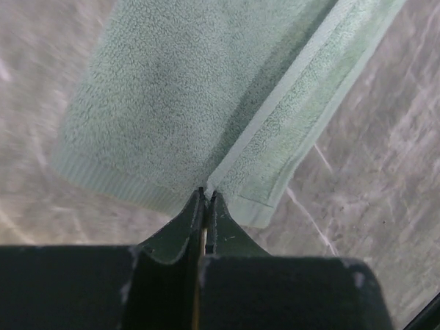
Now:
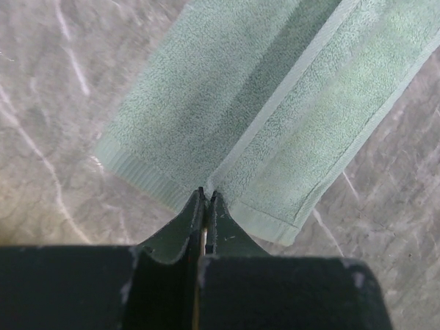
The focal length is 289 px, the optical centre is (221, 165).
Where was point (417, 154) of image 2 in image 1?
[390, 120]
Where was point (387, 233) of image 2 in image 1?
[362, 203]
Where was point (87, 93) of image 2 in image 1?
[6, 78]
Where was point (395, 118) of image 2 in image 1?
[367, 83]
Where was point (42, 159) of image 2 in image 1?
out of view
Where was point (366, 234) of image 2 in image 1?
[342, 207]
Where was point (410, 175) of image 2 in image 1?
[383, 142]
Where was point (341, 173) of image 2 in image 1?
[313, 146]
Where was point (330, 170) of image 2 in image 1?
[301, 144]
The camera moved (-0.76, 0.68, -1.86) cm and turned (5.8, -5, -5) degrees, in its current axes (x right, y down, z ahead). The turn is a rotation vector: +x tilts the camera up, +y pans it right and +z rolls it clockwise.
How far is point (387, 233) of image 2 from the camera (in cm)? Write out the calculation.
Same point in image 1: (362, 203)
Lens distortion: small
Corrected for the turn = (362, 203) rotated by (-5.8, 5, 5) degrees = (393, 250)
Shift in y = 250 - 233 = 17 px
Pixels from centre = 250 - 165 = 85 px
Depth = (focal length × move down - pixels from centre × move ahead) / shift = (289 × 0.68 - 85 × (-1.86)) / 17 = (196.52 - (-158.1)) / 17 = 354.62 / 17 = 20.9 cm
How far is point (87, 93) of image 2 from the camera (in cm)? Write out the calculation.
Same point in image 1: (6, 78)
Lens distortion: small
Corrected for the turn = (6, 78) rotated by (-5.8, 5, 5) degrees = (54, 97)
Shift in x = 54 - 87 = -33 px
Pixels from centre = 54 - 221 = -167 px
Depth = (focal length × move right - pixels from centre × move ahead) / shift = (289 × (-0.76) - (-167) × (-1.86)) / (-33) = (-219.64 - 310.62) / (-33) = -530.26 / (-33) = 16.1 cm
